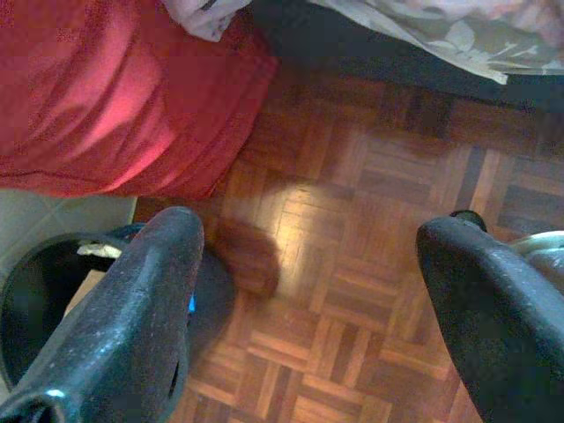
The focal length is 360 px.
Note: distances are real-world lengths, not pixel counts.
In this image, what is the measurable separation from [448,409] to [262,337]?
0.381 m

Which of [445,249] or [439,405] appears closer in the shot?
[445,249]

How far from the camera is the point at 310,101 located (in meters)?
0.672

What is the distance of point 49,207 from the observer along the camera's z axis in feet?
1.861

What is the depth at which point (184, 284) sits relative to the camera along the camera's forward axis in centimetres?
8.3

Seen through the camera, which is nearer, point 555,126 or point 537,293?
point 537,293

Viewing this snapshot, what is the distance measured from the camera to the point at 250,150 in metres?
0.708

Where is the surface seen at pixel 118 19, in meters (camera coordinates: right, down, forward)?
(-0.158, -0.184, 0.338)

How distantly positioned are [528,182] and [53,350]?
716 mm

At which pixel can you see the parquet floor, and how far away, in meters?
(352, 220), 0.676 meters

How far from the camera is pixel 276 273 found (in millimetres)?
722

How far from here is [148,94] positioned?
16.39 inches

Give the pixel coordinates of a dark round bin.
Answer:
(53, 282)

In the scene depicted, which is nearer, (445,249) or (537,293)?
(537,293)

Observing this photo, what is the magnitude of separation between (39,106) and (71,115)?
0.125ft

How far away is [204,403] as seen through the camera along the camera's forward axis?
792 mm

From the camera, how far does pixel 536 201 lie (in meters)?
0.602

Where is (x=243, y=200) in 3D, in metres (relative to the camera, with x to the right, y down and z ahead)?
(-0.080, -0.023, 0.721)

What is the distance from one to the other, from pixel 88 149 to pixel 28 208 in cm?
25.2
